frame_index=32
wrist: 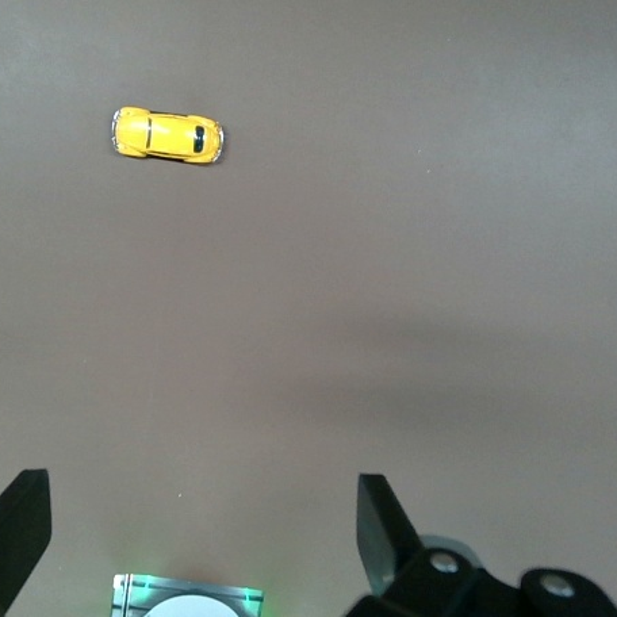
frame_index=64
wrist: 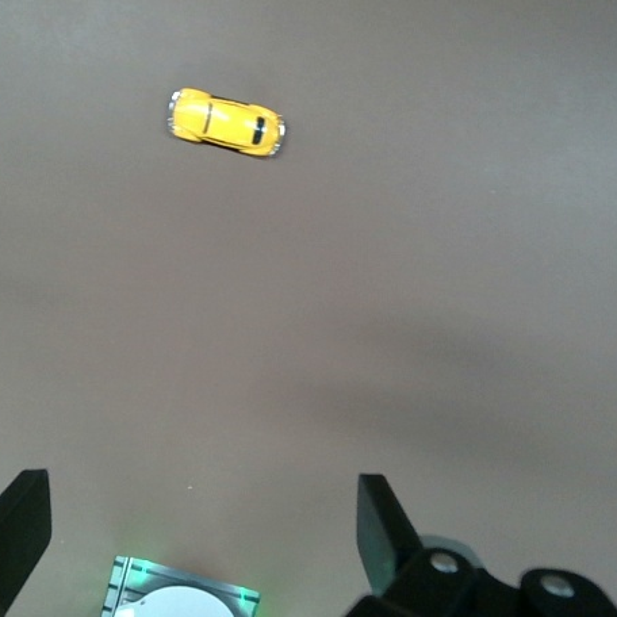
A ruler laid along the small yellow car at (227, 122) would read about 11.5 centimetres.
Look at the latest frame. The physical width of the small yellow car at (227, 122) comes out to 4.3 centimetres.
